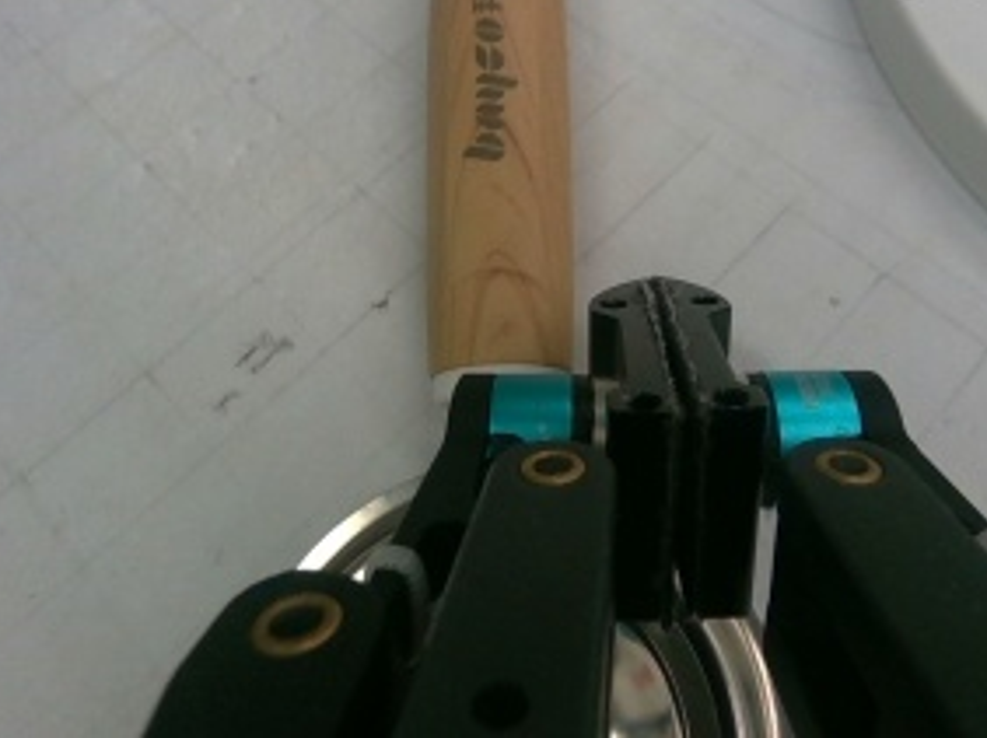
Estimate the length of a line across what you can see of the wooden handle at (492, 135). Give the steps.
True size ≈ 2.1 cm
Endpoints: (430, 136), (567, 134)
Size in the image = sqrt((567 - 430)^2 + (136 - 134)^2) = 137 px
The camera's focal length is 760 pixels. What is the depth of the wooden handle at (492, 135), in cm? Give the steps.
Distance from the camera = focal length * true size / size in the image = 760 * 2.1 / 137 = 11.6 cm
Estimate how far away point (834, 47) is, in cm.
14.3
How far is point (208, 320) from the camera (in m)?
0.127
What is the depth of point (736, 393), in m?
0.077
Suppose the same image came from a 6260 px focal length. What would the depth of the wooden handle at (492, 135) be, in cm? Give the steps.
Distance from the camera = focal length * true size / size in the image = 6260 * 2.1 / 137 = 96.0 cm
